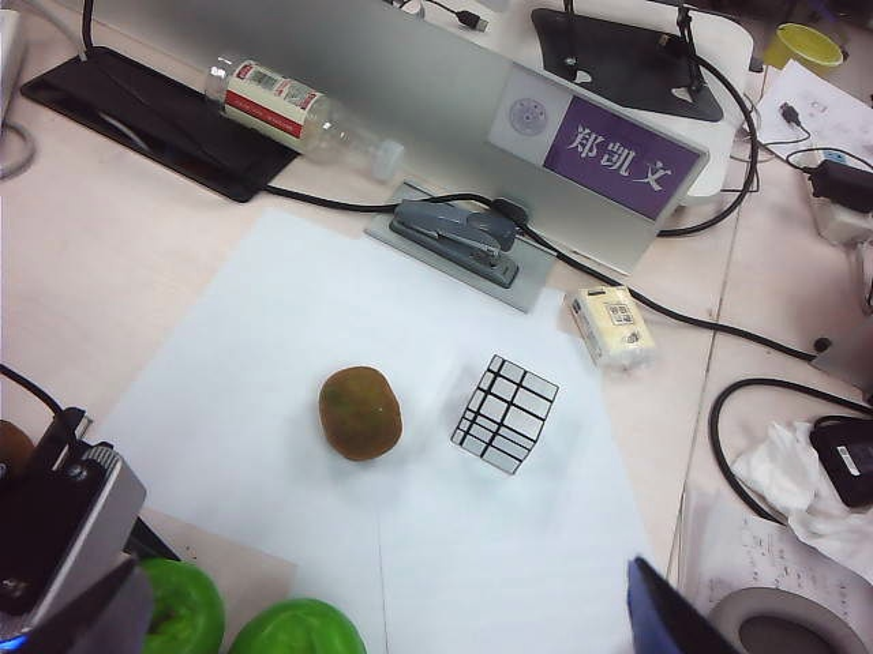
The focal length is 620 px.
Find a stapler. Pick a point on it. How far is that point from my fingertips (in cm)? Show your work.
Where the fingertips would meet: pixel (386, 566), depth ≈ 9.6 cm
Stapler: pixel (474, 239), depth ≈ 59.1 cm
Forward = object depth - fingertip depth = 59.1 - 9.6 = 49.5 cm
Right of the fingertips ≈ 3.7 cm
Down from the fingertips ≈ -11.9 cm
Total distance = √(forward² + right² + down²) = √(49.5² + 3.7² + (-11.9)²) = 51.0 cm
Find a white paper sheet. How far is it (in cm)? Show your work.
Position in the image: (508, 564)
Edges: (140, 379), (640, 524)
Apparent size = √((640 - 140)² + (524 - 379)²) = 521 px
Actual size ≈ 41.0 cm
Depth = focal length · actual size / apparent size = 620 · 41.0 / 521 = 48.8 cm
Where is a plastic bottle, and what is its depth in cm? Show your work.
Position in the image: (255, 96)
Edges: (209, 72), (397, 167)
Apparent size = √((397 - 209)² + (167 - 72)²) = 211 px
Actual size ≈ 20.7 cm
Depth = focal length · actual size / apparent size = 620 · 20.7 / 211 = 60.8 cm
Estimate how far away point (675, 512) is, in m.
0.513
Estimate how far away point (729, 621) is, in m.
0.427
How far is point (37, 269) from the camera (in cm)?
51.6
